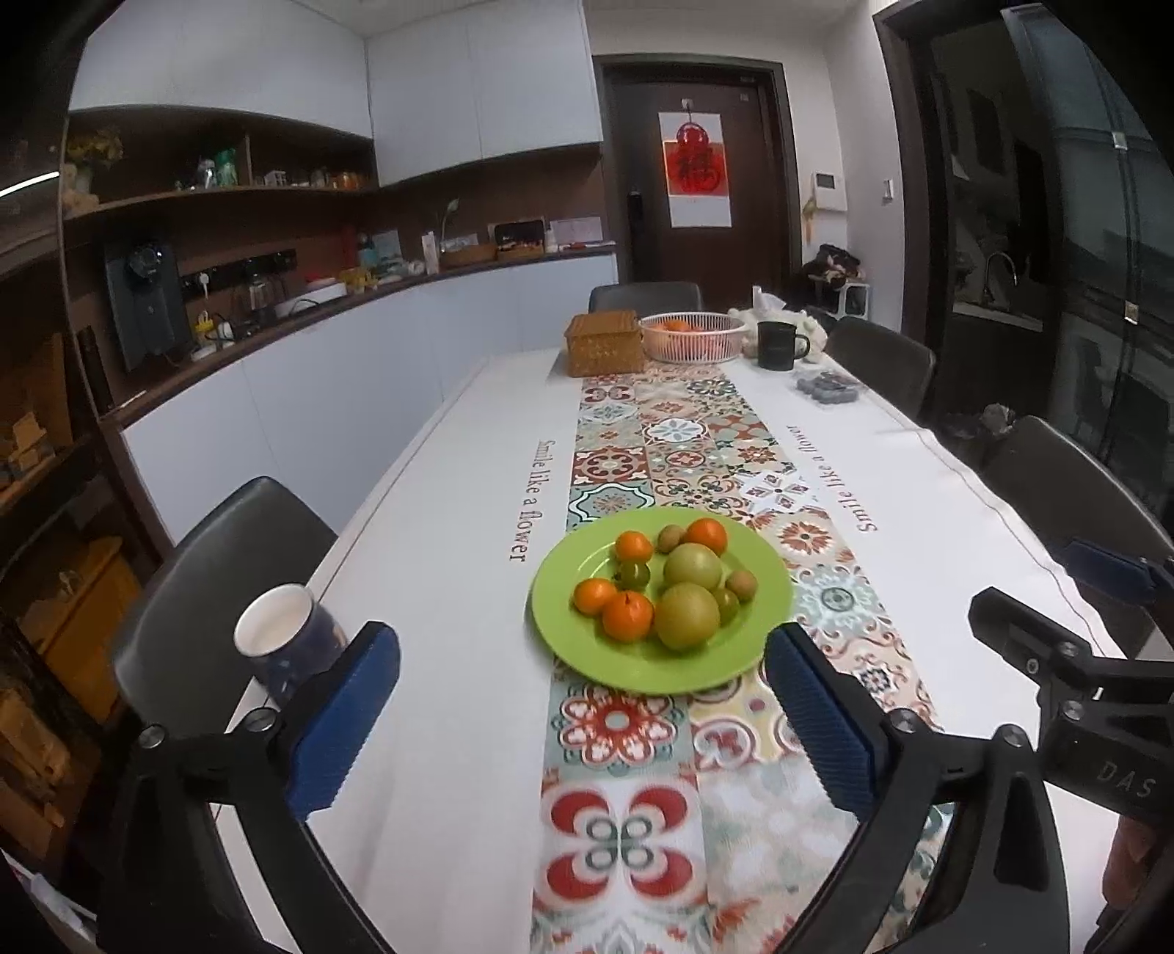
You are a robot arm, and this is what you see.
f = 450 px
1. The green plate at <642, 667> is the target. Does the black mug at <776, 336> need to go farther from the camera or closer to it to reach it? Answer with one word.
closer
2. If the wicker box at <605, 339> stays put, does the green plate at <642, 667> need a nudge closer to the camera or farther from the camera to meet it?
farther
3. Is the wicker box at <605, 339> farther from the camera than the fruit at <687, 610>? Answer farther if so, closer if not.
farther
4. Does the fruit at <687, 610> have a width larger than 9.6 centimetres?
no
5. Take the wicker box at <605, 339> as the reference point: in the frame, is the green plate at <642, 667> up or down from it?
down
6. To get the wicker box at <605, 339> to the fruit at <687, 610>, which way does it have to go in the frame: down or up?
down
